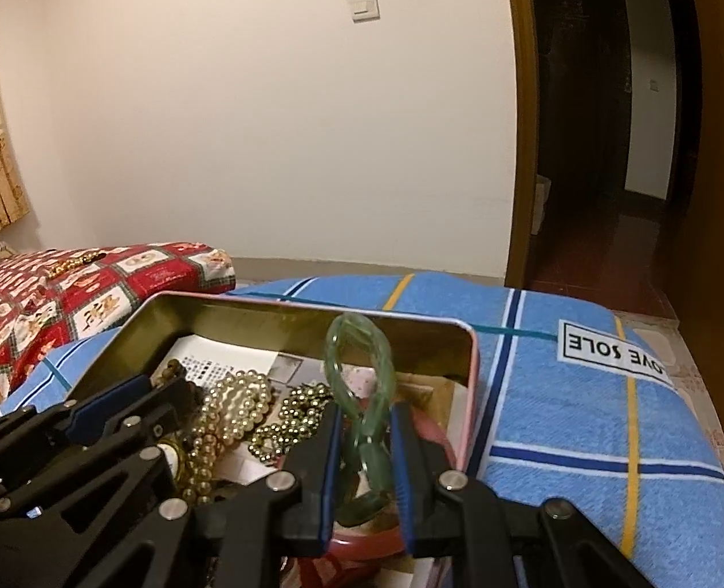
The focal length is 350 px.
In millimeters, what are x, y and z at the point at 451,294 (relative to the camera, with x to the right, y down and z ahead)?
(58, 0, 225)

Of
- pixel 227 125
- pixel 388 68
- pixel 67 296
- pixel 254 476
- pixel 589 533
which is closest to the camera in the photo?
pixel 589 533

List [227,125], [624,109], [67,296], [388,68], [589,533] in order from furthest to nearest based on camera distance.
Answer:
[624,109] > [227,125] > [388,68] > [67,296] > [589,533]

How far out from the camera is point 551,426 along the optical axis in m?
0.139

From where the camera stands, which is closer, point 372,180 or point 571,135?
point 372,180

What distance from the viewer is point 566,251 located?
1589mm

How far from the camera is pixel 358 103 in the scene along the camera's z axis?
39.33 inches

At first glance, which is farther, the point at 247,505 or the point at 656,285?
the point at 656,285

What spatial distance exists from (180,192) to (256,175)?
0.438 m

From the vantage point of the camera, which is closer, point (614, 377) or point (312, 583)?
point (312, 583)

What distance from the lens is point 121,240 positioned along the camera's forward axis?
5.558ft

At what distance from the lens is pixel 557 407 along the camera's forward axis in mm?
146

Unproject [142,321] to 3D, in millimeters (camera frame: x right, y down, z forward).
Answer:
(-137, 14, 189)

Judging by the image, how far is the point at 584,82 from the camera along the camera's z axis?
173.2 centimetres

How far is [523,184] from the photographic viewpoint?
38.88 inches

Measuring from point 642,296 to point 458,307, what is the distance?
5.122ft

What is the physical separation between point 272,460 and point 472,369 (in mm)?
101

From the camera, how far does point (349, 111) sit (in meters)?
1.022

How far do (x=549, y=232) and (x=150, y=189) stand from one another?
2.096 m

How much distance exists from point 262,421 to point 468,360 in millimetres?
107

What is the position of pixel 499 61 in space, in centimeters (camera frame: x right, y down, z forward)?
(39.1, -68.3, 79.7)

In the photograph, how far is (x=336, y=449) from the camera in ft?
0.295

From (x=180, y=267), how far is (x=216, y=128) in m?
1.003
